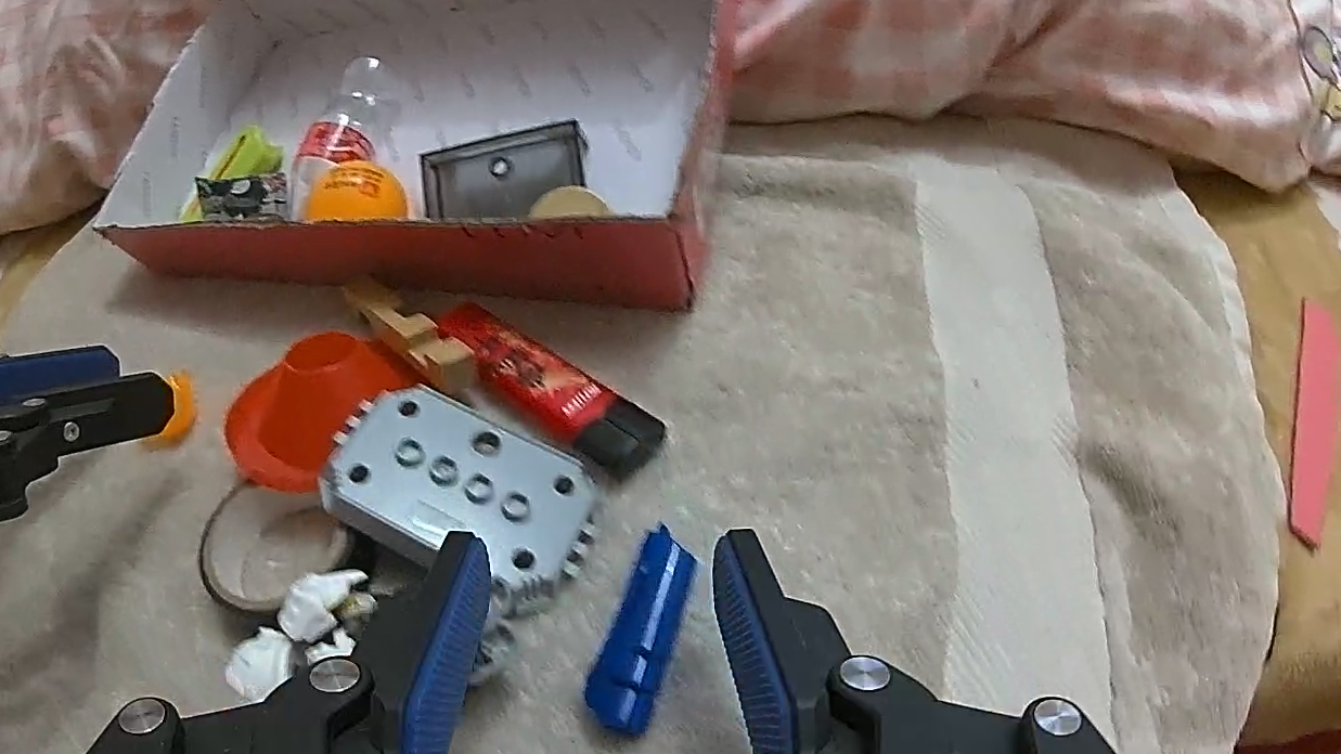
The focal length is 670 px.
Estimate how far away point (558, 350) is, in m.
0.208
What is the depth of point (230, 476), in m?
0.188
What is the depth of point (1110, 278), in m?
0.185
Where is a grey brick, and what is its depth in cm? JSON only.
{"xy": [464, 484], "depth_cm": 15.7}
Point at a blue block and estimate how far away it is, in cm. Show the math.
Location: (643, 631)
Edges: (612, 621), (676, 644)
Apparent size = √((676 - 612)² + (644 - 621)²) = 68 px
True size ≈ 1.4 cm
Depth = focal length · true size / apparent size = 670 · 1.4 / 68 = 13.8 cm
